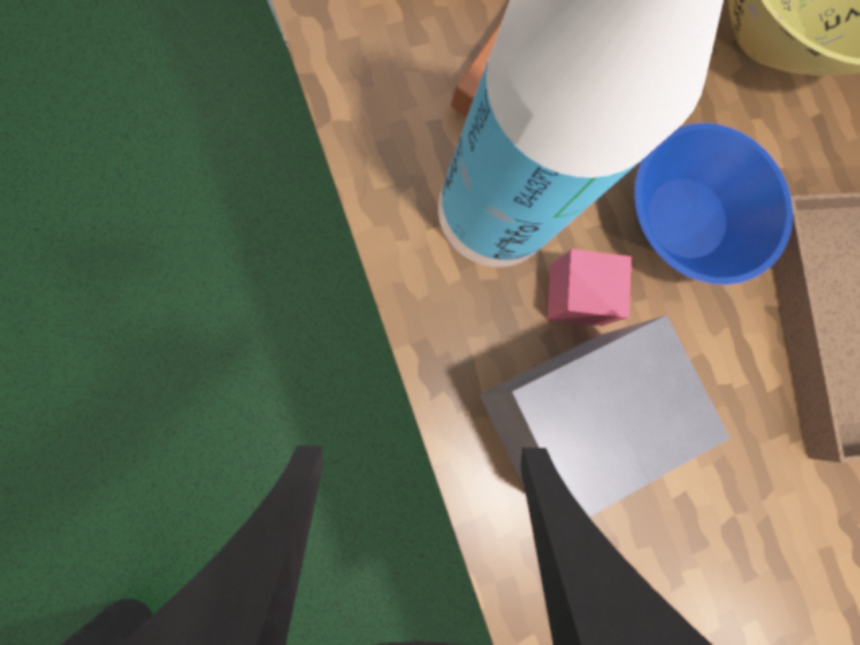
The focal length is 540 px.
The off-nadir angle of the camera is 11°.
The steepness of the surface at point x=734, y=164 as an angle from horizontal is 55°.
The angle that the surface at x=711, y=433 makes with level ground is 0°.
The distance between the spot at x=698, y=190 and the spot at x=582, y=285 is 10.8 cm.
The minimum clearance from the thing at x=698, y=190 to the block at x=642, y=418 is 4.0 cm.
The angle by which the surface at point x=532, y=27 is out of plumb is 26°.
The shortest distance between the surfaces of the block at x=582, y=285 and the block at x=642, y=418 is 0.4 cm.
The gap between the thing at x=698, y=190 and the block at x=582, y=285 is 1.3 cm.
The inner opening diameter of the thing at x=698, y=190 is 8.2 cm.
